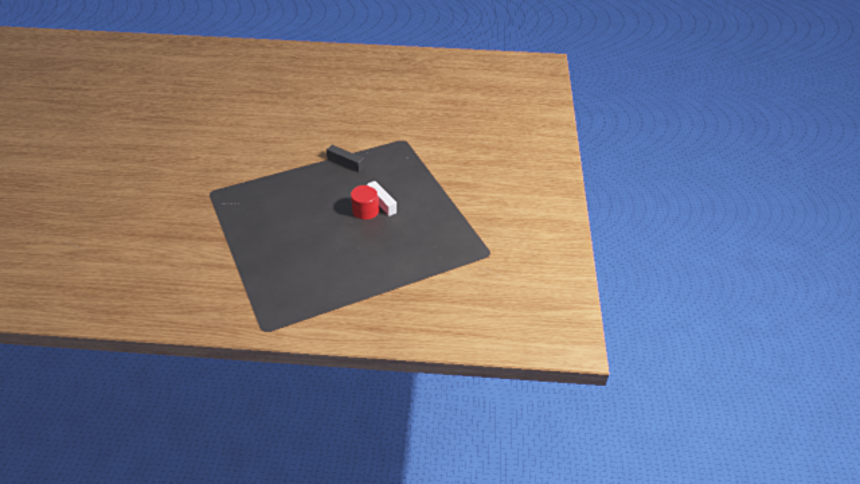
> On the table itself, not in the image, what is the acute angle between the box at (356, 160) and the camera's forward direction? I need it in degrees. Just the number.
58
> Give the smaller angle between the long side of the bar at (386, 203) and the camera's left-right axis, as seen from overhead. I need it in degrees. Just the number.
55
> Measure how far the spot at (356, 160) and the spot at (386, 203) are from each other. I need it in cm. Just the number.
12.0
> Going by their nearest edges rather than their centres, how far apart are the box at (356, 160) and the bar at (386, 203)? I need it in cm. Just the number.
5.6
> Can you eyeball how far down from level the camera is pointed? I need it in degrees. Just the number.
44
